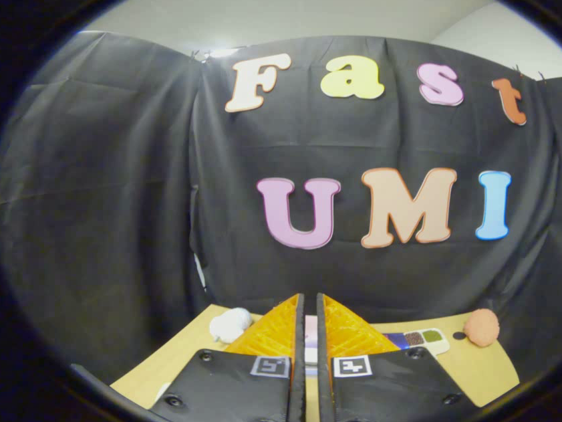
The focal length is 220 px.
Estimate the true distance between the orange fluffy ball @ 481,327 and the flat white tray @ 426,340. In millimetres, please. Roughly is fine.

206

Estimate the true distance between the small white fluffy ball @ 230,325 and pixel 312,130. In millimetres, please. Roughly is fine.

820

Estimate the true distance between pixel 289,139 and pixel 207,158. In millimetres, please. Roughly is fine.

385

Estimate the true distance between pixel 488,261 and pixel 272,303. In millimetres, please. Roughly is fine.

989

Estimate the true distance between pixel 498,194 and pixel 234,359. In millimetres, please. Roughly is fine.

979

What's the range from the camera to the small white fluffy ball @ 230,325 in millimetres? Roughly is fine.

609

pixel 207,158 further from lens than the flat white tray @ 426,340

Yes

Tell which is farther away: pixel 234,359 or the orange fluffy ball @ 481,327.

orange fluffy ball @ 481,327

